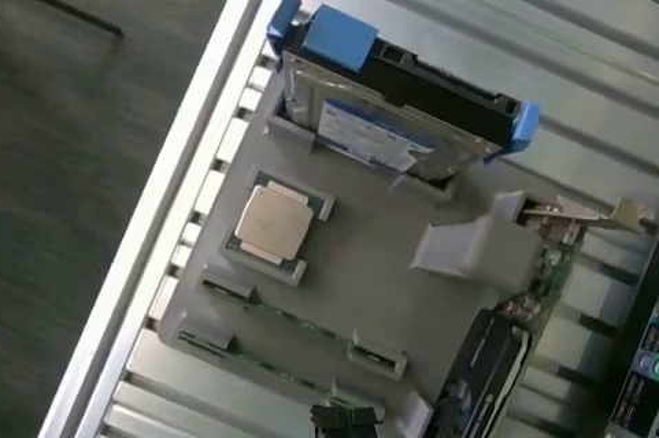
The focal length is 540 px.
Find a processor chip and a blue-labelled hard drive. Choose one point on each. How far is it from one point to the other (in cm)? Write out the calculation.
Processor chip: at (280, 223), depth ≈ 35.6 cm
Blue-labelled hard drive: at (395, 123), depth ≈ 25.2 cm
Difference across the image ≈ 7.7 cm
Depth difference = 35.6 - 25.2 = 10.4 cm
Distance = sqrt(difference across the image^2 + depth difference^2) = sqrt(7.7^2 + 10.4^2) = 12.9 cm
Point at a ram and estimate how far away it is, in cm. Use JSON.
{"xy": [299, 323], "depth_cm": 35.9}
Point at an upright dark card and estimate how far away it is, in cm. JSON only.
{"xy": [484, 370], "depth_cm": 30.6}
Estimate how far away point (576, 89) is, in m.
0.387
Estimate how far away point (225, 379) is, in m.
0.371
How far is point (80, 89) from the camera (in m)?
1.214
